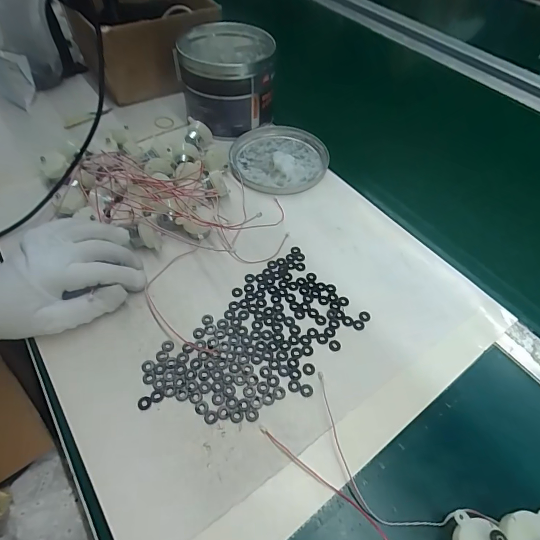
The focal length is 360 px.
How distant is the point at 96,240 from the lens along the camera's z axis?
1.109ft

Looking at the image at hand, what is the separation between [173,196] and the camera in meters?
0.383

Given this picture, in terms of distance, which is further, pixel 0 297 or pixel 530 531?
pixel 0 297

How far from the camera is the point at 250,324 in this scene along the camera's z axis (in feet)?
1.108

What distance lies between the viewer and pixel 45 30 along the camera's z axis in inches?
20.19

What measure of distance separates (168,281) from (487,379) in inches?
12.19

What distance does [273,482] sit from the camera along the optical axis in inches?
10.28

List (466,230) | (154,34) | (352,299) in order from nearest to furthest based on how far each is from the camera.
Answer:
(352,299) < (154,34) < (466,230)

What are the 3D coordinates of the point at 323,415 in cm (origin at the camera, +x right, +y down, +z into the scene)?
(4.3, 11.8, 29.2)

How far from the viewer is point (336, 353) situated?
32.3 centimetres

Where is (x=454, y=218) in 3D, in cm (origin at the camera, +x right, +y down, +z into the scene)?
(57.3, -16.0, 111.7)

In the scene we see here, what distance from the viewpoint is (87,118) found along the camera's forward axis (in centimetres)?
51.2

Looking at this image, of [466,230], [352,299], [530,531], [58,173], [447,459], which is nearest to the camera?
[530,531]

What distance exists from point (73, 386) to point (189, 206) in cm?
20.2

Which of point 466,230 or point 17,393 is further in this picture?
point 466,230

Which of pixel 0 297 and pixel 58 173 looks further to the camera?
pixel 58 173

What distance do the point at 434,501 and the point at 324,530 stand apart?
0.082 meters

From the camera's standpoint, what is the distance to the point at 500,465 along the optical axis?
274 mm

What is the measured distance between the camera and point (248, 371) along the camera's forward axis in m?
0.310

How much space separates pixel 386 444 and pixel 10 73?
0.670 m

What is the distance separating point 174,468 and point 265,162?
1.209 ft

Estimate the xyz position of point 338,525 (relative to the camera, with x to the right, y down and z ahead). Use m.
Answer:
(0.047, 0.176, 0.248)

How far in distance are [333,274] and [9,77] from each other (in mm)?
544
